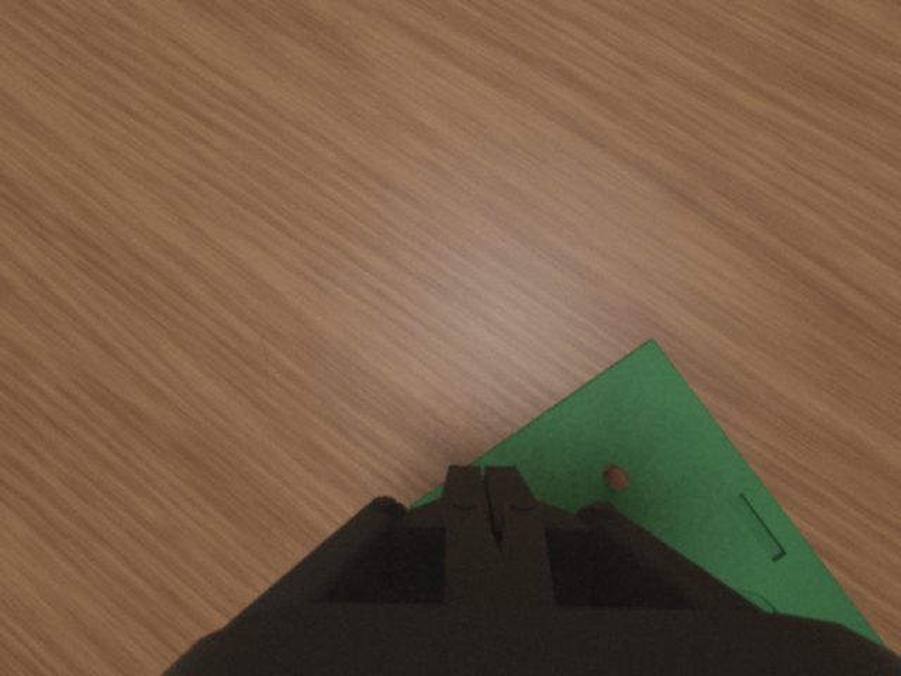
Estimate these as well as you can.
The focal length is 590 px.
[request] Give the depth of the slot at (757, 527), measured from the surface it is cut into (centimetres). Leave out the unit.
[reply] 0.3
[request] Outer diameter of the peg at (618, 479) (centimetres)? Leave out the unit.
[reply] 0.6
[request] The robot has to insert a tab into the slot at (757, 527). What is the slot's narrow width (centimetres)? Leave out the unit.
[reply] 0.5
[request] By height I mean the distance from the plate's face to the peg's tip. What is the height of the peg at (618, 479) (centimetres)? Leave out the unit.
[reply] 1.2
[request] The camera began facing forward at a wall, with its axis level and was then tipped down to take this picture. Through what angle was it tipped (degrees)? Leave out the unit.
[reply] 81
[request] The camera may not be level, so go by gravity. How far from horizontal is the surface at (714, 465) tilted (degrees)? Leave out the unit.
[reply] 0
